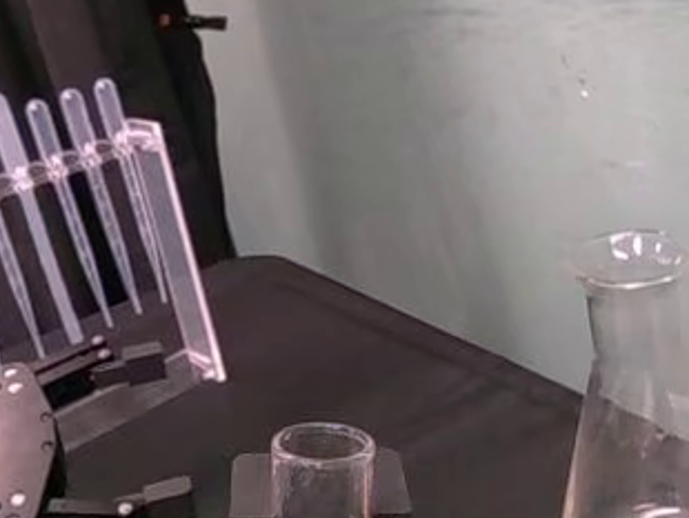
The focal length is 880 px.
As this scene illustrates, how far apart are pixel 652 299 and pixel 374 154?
847 millimetres

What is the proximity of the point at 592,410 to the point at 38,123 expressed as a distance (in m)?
0.364

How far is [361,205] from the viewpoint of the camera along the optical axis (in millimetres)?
1242

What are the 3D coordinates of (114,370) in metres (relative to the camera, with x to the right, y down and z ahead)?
(-0.107, 0.051, 0.405)

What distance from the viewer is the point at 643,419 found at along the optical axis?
1.132ft

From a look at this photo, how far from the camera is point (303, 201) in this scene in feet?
4.571

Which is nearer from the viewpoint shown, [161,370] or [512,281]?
[161,370]

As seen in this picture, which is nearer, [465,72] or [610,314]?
[610,314]

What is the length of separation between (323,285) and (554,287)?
313mm

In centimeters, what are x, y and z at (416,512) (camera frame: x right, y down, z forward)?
(3.6, 13.0, 47.1)

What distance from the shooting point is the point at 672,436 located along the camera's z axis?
0.344m

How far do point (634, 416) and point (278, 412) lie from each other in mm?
285

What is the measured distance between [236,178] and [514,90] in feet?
2.618

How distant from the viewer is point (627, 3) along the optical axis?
723mm

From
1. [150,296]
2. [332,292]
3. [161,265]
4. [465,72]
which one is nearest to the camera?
[161,265]

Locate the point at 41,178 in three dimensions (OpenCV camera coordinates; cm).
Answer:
(-18.8, -4.9, 52.6)

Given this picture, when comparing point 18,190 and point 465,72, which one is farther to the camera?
point 465,72

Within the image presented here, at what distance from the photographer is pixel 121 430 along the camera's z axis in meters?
0.603

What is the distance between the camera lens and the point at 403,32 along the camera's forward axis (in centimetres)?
99.8

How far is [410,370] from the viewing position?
59.8 centimetres

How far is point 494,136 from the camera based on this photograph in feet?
3.073

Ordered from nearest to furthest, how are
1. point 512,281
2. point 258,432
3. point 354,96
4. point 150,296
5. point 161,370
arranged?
point 161,370 → point 258,432 → point 150,296 → point 512,281 → point 354,96

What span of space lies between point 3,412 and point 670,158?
58.5 cm
